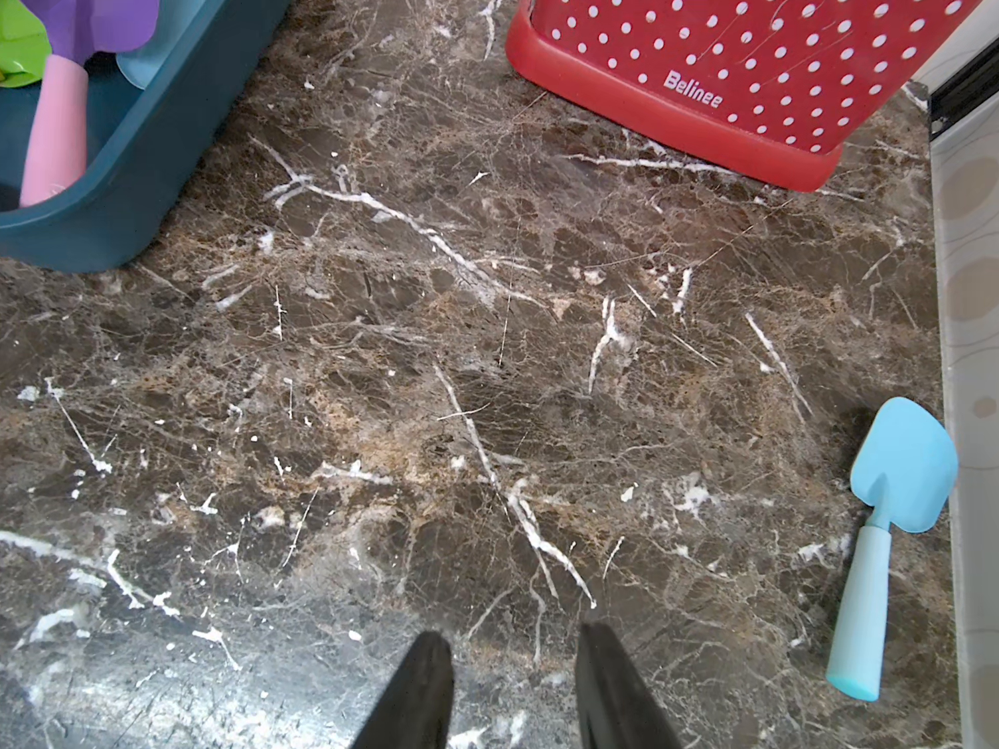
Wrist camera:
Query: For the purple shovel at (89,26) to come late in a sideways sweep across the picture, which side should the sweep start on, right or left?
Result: right
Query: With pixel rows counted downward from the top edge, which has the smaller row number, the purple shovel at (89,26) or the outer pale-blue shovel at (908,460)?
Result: the purple shovel
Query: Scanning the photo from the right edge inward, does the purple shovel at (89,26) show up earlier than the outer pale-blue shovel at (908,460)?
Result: no
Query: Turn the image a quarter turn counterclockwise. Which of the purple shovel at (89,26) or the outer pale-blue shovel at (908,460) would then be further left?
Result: the purple shovel
